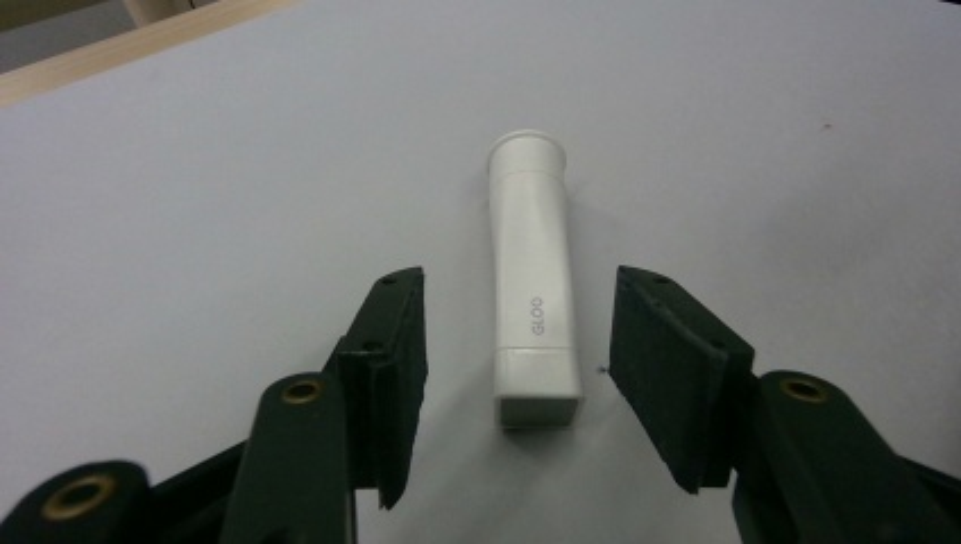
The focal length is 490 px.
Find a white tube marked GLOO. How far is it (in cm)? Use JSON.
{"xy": [533, 282], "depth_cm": 12.6}
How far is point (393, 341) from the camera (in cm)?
7.4
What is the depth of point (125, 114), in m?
0.221
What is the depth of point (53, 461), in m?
0.120
